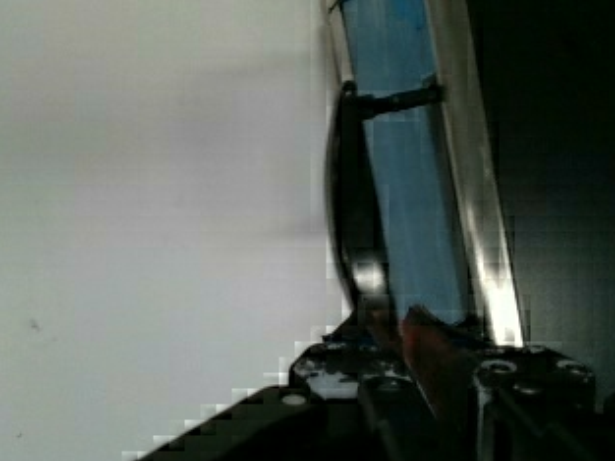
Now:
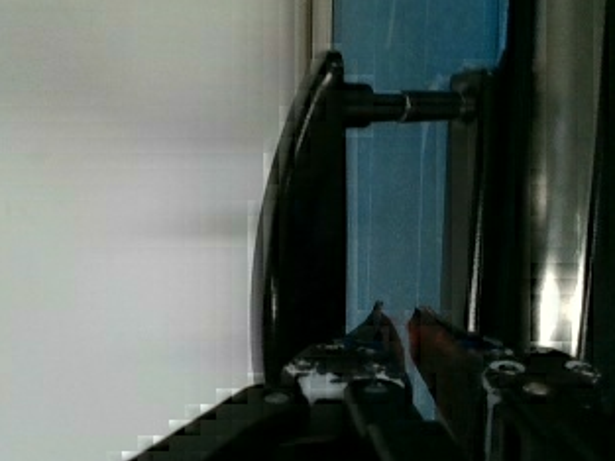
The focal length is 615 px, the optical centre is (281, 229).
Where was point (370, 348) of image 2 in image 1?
on the gripper
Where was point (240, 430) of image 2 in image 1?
on the gripper
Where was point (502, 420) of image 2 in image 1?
on the gripper
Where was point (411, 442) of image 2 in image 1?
on the gripper
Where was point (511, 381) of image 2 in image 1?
on the gripper
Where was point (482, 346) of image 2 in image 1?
on the gripper
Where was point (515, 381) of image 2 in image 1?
on the gripper
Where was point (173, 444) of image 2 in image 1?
on the gripper
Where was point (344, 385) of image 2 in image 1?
on the gripper
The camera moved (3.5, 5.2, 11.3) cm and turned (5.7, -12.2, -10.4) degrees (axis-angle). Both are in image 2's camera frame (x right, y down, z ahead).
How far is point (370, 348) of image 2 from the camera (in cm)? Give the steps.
In image 1: it moves with the camera, so can't triangulate
Depth ~ 14.5 cm
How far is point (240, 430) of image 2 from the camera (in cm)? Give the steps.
In image 1: it moves with the camera, so can't triangulate
Depth ~ 9.8 cm
